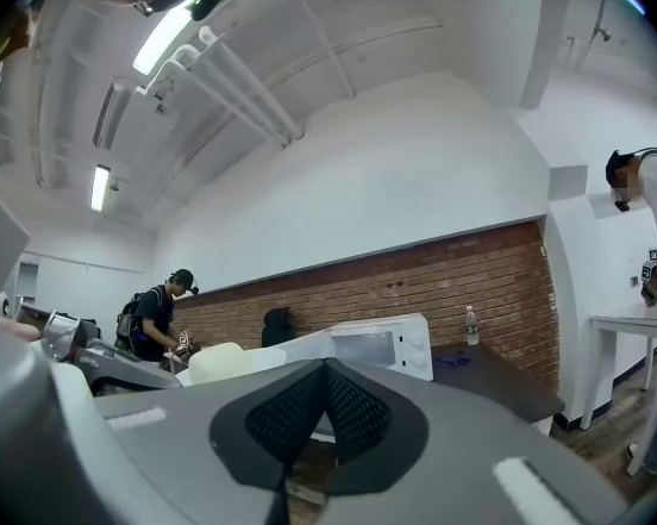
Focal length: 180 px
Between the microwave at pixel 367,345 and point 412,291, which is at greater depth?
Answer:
point 412,291
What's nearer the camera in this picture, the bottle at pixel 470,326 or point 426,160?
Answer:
bottle at pixel 470,326
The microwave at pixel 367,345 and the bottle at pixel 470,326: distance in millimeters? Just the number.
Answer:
679
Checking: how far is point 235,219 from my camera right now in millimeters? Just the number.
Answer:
1866
